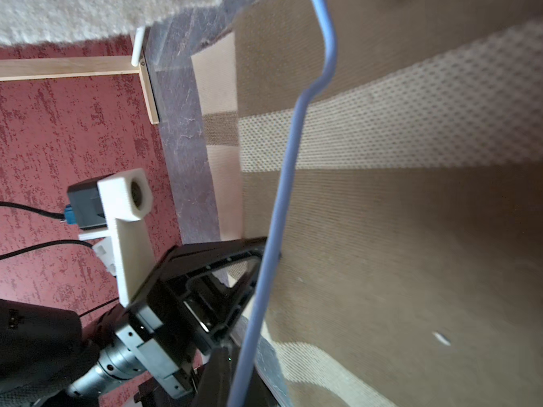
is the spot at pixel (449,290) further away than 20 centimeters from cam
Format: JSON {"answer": false}
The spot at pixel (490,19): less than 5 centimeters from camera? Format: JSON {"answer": false}
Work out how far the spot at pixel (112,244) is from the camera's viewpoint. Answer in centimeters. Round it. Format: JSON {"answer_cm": 17}
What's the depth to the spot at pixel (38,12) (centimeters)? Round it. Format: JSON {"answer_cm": 12}
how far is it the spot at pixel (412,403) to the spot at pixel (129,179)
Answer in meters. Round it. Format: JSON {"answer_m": 0.19}
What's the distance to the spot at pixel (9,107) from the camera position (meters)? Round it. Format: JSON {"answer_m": 0.44}
